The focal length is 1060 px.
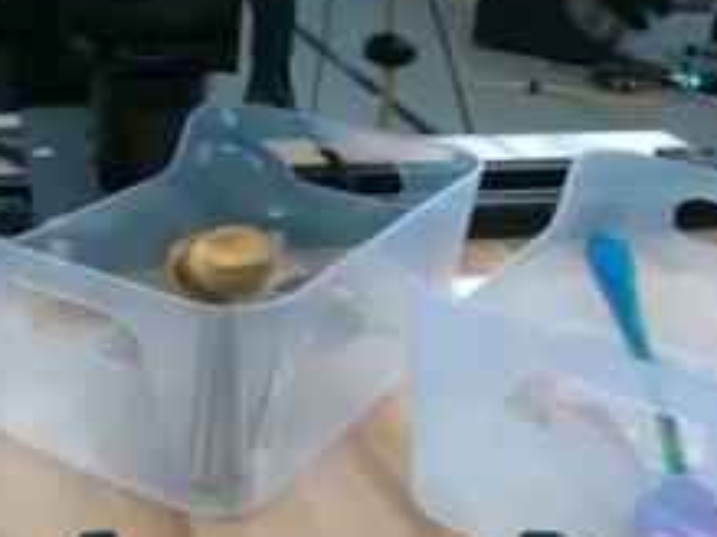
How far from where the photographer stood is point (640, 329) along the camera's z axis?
426 millimetres

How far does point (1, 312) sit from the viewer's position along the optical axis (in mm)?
344

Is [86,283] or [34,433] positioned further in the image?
[34,433]

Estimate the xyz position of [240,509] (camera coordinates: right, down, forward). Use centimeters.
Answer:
(-3.9, 7.9, 33.8)

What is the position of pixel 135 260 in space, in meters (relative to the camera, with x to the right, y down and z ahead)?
(-0.102, -0.003, 0.479)

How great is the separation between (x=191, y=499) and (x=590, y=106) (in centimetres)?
371.0

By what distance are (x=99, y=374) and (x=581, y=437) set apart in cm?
14.9

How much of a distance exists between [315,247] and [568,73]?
395.0cm

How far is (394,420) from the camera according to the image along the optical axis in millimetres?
407

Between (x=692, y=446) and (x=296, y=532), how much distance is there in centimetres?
12.3

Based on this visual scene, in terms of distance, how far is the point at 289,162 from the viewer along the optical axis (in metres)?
0.530

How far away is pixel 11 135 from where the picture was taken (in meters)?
0.623

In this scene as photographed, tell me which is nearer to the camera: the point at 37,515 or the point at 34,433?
the point at 37,515

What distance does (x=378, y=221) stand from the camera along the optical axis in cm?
49.2

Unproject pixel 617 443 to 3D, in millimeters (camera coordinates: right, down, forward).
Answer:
(72, 50, 306)

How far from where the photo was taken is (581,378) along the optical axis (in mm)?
301

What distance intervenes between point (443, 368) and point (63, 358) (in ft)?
0.400

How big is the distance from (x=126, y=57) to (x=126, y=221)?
0.290 feet

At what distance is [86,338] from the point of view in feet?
1.076

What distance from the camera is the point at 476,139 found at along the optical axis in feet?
2.473
